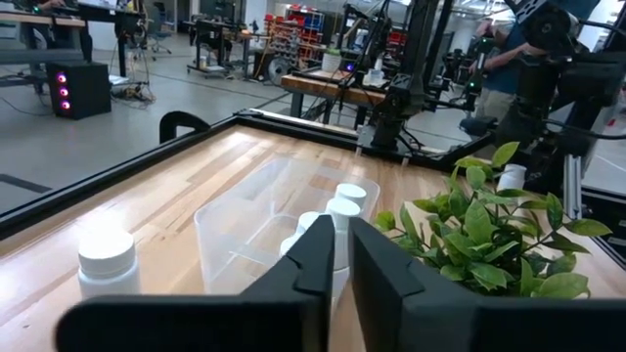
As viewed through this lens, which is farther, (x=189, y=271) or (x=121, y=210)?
(x=121, y=210)

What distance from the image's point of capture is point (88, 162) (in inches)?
90.62

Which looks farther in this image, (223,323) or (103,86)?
(103,86)

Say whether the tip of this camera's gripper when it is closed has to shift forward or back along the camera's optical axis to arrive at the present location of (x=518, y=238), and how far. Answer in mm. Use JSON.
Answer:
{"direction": "forward", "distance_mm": 116}

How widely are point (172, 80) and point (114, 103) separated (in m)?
1.06

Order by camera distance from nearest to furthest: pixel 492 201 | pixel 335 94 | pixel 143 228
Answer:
pixel 492 201
pixel 143 228
pixel 335 94

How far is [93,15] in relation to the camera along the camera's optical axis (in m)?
3.39

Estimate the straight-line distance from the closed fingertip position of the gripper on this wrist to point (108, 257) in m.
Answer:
0.20

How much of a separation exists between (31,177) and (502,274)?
2.66m

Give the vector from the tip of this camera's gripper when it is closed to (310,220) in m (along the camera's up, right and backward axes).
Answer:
(-0.020, -0.014, -0.189)

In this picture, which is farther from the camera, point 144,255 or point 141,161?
point 141,161

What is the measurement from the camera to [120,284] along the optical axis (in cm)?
23.4

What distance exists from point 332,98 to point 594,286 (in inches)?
59.18

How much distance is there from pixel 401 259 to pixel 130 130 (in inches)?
134.42

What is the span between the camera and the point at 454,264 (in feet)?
0.72

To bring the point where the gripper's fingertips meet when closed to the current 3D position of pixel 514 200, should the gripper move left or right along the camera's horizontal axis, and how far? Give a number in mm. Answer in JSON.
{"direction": "right", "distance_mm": 148}

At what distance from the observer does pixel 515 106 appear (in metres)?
0.53

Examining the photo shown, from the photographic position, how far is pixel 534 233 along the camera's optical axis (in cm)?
24.0

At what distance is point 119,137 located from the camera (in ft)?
9.14

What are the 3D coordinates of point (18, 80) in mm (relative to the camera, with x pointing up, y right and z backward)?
(946, -2857, -3018)

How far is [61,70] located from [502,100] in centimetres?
350.1

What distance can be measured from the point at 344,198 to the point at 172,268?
19.2 centimetres

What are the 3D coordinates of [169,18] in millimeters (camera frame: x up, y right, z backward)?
(2378, -2148, -4637)

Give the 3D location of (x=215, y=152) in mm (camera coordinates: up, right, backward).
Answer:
(52, -191, -608)

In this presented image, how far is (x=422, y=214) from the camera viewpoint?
0.51m

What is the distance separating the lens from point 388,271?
0.230 ft

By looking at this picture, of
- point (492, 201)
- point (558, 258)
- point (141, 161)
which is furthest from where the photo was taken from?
point (141, 161)
